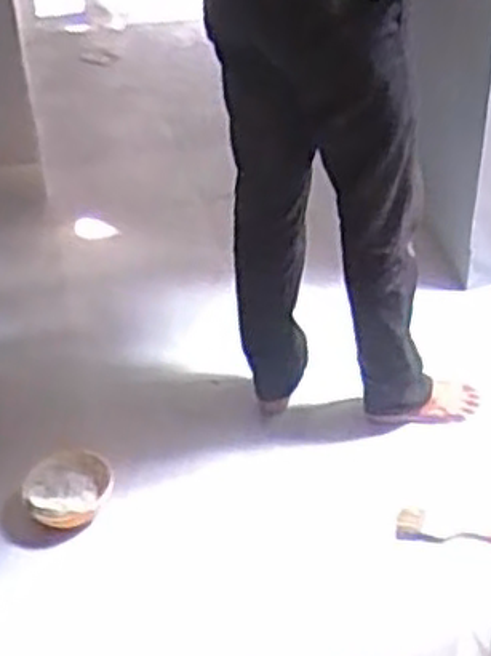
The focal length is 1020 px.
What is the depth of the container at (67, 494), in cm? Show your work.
Endpoints: (20, 489), (113, 489)
Real span ≈ 16.0 cm
Span in pixels = 113 - 20 = 93 px
Distance = focal length * real span / span in pixels = 1020 * 16.0 / 93 = 175.5 cm
